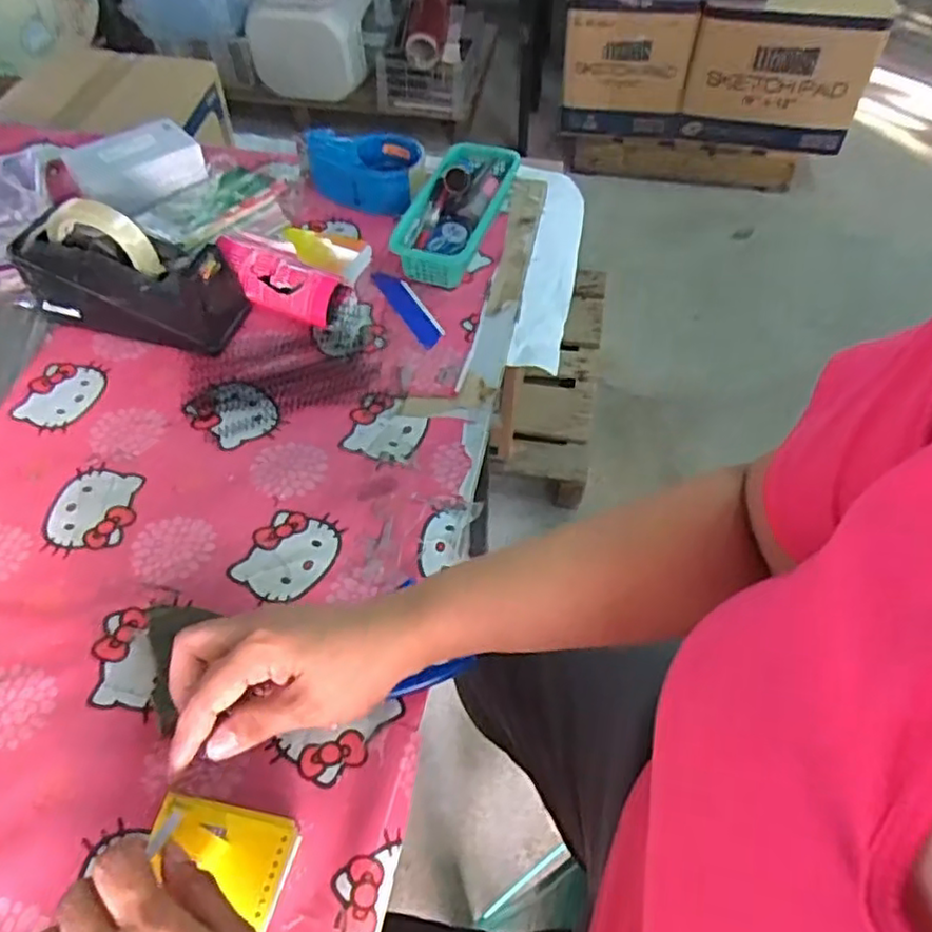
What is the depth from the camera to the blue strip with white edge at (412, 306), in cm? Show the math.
Edge pixels: (377, 272), (435, 345)
Physical size across the view ≈ 10.0 cm
Apparent size = √((435 − 377)² + (345 − 272)²) = 93 px
Focal length ≈ 710 px
Distance from the camera = focal length × physical size ÷ apparent size = 710 × 10.0 ÷ 93 = 76.3 cm
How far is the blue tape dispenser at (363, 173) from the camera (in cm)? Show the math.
Edge pixels: (306, 164), (424, 172)
Physical size across the view ≈ 14.6 cm
Apparent size = √((424 − 306)² + (172 − 164)²) = 118 px
Distance from the camera = focal length × physical size ÷ apparent size = 710 × 14.6 ÷ 118 = 87.8 cm
